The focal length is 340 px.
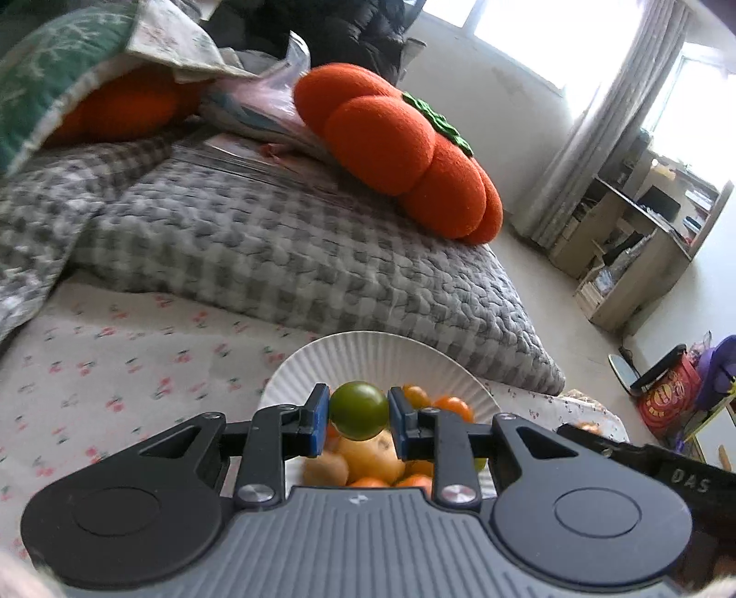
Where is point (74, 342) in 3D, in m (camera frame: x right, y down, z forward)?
(-0.239, 0.023, 0.216)

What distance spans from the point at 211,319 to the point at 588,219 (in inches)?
93.14

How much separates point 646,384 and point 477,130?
1793mm

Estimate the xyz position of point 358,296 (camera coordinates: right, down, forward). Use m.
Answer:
(0.001, -0.018, 0.325)

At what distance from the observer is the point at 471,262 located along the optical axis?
1.409 ft

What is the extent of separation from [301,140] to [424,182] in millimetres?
199

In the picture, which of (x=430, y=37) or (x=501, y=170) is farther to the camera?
(x=501, y=170)

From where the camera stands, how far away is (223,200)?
314mm

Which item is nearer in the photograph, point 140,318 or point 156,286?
point 140,318

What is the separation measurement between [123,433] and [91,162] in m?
0.311

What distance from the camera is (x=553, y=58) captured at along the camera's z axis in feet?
4.983

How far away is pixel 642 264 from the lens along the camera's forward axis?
135.3 cm

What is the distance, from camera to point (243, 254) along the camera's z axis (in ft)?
0.965

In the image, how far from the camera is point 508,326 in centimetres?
37.7

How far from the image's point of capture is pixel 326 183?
417 mm

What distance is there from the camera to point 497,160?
2009 millimetres

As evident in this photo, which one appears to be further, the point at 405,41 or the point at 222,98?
the point at 405,41
